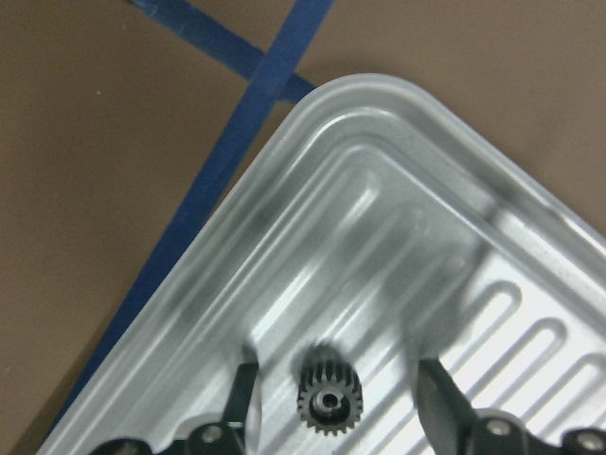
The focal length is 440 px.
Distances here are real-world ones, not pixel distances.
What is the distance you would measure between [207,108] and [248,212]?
3.5 centimetres

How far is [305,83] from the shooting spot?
137 mm

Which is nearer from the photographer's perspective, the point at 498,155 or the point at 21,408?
the point at 498,155

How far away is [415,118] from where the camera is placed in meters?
0.130

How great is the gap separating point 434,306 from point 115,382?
4.35 inches

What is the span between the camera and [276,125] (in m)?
0.139

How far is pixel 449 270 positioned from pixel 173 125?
0.100 metres

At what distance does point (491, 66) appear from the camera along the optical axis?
0.134 meters

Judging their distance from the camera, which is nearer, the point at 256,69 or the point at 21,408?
the point at 256,69

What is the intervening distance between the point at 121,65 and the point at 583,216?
0.154 m

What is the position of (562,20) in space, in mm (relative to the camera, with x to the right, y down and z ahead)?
(77, -62, 131)

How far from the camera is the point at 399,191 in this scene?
14.0 cm

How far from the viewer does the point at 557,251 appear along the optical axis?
0.460ft

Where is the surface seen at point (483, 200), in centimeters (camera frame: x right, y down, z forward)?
(5.6, -0.8, 13.8)

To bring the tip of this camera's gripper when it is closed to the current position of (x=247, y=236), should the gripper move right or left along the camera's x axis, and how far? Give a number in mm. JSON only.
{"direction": "left", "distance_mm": 30}

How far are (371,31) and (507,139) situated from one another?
0.054 meters

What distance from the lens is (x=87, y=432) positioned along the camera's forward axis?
0.510ft

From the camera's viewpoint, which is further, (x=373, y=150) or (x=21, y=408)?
(x=21, y=408)

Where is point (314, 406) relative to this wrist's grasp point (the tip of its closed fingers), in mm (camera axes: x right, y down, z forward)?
(-9, 1, -16)

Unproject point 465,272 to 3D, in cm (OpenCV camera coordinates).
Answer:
(5.2, 1.5, 14.3)

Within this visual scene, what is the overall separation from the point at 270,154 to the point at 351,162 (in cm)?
2.6

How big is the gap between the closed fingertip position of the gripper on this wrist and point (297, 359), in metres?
0.021

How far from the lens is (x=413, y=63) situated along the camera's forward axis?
0.134m

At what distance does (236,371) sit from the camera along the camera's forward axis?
0.151 m
